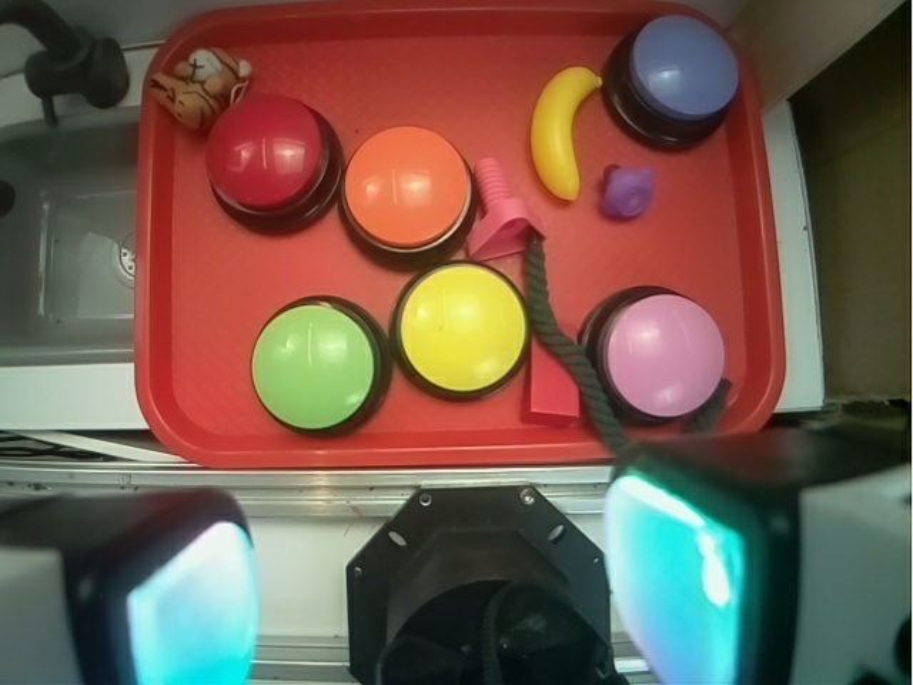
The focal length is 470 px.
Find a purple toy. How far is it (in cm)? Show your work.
Pixel: (626, 190)
Endpoints: (624, 219), (630, 168)
Span in pixels = √((630 − 624)² + (219 − 168)²) = 51 px
Actual span ≈ 3.0 cm
Distance = focal length × actual span ÷ span in pixels = 470 × 3.0 ÷ 51 = 27.6 cm
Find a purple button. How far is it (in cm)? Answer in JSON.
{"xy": [674, 73], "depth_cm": 27.4}
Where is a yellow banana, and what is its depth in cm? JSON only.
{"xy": [559, 129], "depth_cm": 28.5}
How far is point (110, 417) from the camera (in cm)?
29.6
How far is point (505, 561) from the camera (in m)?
0.225
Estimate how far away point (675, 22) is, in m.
0.278
